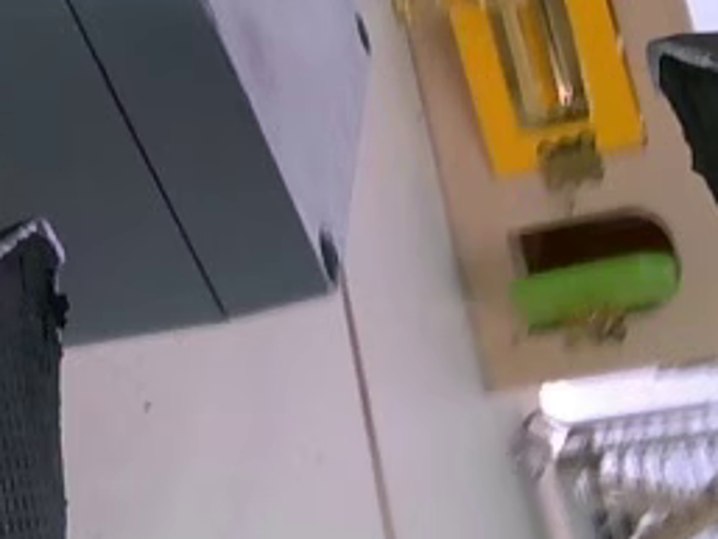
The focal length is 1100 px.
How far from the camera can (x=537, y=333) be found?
0.53 metres

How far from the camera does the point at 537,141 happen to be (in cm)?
51.3

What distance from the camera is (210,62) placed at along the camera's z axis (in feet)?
0.37

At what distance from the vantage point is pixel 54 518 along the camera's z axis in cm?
9.0

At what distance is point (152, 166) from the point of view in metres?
0.12

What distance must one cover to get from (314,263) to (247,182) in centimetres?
1.3

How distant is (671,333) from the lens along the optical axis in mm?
520

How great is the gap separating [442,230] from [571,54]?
0.324 feet

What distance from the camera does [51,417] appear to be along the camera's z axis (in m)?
0.09

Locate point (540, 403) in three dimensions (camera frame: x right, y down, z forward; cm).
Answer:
(8.6, 6.3, 56.4)

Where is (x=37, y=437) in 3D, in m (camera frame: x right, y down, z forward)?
(-0.026, 0.014, 0.089)

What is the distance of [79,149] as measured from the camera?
120 millimetres

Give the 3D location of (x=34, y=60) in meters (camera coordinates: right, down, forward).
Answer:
(-0.035, -0.022, 0.114)

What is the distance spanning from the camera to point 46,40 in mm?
112
